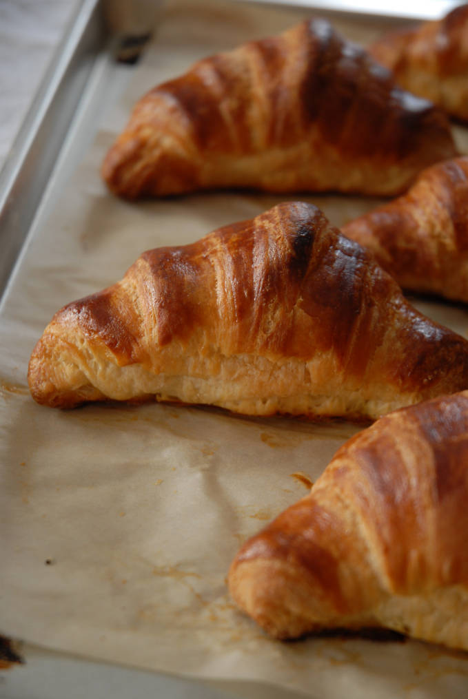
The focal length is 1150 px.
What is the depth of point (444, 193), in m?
0.41
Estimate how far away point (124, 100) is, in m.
0.48
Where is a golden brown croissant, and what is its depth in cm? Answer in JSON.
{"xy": [278, 123], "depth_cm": 44.0}
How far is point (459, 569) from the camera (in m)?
0.32
